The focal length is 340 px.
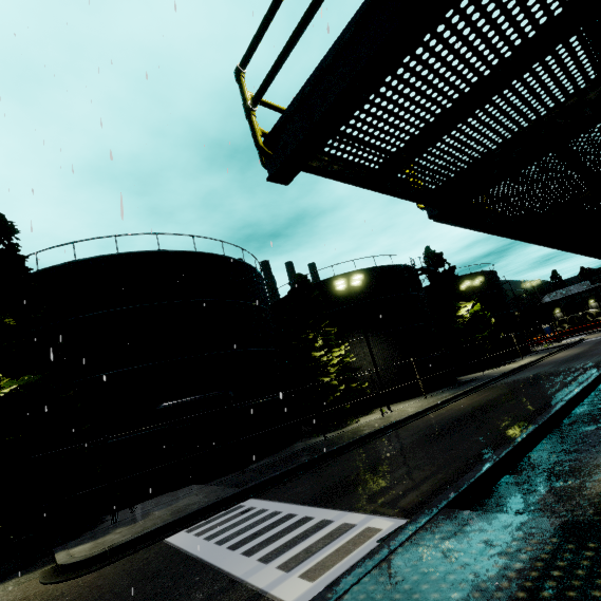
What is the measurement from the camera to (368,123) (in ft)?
11.4

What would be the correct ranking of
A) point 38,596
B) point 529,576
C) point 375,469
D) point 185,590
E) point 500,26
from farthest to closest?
point 375,469 > point 38,596 > point 185,590 > point 529,576 > point 500,26

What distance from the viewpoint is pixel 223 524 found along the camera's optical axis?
367 inches

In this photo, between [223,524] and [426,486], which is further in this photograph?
[223,524]

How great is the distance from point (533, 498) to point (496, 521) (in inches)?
85.1

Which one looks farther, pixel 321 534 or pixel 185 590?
pixel 321 534

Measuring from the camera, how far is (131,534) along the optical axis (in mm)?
9686

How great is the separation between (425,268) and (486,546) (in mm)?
30586

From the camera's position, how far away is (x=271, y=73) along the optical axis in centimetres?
306

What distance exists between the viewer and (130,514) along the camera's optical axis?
1234 cm

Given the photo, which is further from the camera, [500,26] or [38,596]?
[38,596]

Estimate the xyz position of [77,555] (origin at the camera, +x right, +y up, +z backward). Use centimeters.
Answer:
(-623, -712, -912)

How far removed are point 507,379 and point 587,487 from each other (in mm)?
21114

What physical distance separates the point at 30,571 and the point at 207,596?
7.56 metres

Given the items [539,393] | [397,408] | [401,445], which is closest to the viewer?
[401,445]

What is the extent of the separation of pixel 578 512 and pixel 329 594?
4.44 metres

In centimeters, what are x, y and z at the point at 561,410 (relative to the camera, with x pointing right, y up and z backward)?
(863, -366, -1122)

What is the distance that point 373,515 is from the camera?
23.8ft

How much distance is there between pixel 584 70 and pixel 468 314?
40.3 metres

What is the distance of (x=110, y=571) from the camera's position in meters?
7.99

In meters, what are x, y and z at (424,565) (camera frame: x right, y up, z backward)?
(1.69, -3.64, -4.54)

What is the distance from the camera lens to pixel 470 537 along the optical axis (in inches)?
195

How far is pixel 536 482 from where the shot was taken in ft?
24.0
